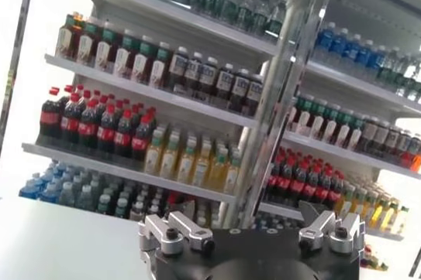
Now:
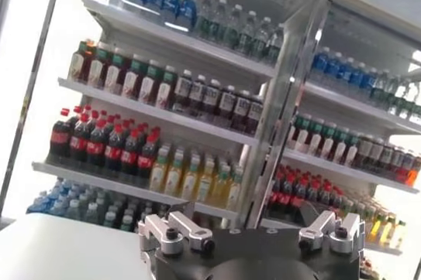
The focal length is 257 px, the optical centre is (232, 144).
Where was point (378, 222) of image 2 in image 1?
[380, 207]
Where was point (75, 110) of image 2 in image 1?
[66, 89]
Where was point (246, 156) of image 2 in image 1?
[246, 139]
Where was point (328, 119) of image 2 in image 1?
[331, 100]
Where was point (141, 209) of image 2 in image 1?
[137, 192]
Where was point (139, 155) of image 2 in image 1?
[132, 136]
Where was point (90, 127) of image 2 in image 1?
[81, 107]
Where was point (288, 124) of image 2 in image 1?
[289, 106]
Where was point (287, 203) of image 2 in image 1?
[286, 187]
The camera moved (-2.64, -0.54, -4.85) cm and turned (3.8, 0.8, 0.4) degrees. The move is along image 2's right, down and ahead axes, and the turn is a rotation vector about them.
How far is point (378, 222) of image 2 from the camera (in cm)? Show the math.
In image 1: (380, 207)
Lens distortion: small
With the camera's turn undone = (380, 207) rotated by (-3.8, -0.8, -0.4) degrees = (378, 224)
Disparity in y = 224 − 222 = 2 px, too small to triangulate
Depth by eye ≈ 136.0 cm
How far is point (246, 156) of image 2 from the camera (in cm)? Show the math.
In image 1: (246, 139)
Lens distortion: small
With the camera's turn undone = (246, 139) rotated by (-3.8, -0.8, -0.4) degrees = (242, 156)
Disparity in x = 242 − 246 = -4 px, too small to triangulate
Depth by eye ≈ 147.6 cm
